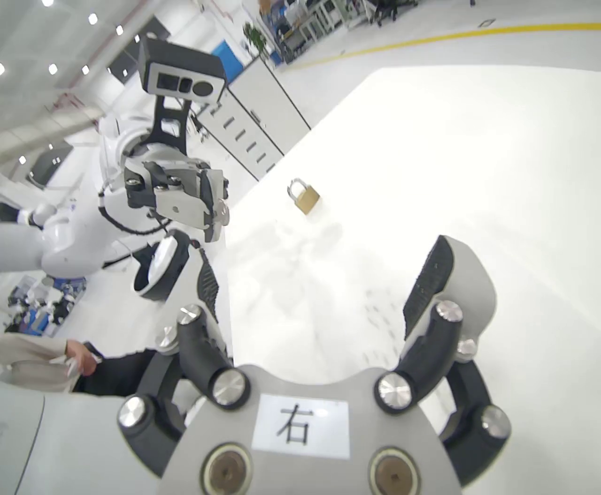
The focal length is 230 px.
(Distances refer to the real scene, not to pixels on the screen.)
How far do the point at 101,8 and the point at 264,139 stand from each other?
15.314 ft

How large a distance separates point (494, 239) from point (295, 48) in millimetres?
6403

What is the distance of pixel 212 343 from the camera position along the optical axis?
73mm

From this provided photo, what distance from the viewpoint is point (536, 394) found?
12.7cm

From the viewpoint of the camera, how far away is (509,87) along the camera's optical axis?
0.28m

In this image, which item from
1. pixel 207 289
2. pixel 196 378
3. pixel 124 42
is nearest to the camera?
pixel 196 378

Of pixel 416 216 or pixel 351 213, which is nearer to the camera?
pixel 416 216

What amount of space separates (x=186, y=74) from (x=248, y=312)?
0.32 m

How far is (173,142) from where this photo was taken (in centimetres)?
24.2

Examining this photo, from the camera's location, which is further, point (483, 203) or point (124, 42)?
point (124, 42)

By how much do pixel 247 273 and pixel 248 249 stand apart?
65 mm

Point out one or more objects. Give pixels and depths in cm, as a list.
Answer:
- brass padlock (305, 198): 40.0 cm

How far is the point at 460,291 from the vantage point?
7.5cm

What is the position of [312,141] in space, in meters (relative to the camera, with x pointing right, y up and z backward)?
(0.027, 0.238, -0.570)

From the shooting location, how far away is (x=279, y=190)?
0.54 m

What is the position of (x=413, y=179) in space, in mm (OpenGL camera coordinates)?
(146, 73, -294)

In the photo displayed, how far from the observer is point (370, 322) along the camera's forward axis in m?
0.22

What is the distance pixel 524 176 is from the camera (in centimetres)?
20.8
